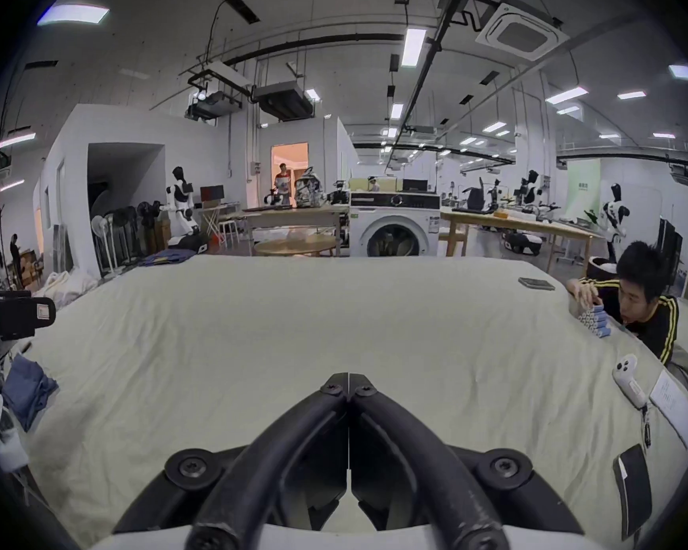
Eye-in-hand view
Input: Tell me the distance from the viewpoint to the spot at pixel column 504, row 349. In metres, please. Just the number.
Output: 0.360
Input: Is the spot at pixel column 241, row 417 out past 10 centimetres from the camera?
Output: yes
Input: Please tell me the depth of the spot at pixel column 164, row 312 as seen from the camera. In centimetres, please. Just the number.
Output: 49.9
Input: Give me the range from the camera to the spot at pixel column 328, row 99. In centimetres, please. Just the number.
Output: 641.8
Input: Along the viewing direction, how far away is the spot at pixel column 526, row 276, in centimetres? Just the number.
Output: 71.8
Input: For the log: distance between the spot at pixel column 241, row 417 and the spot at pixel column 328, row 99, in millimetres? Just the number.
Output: 8903
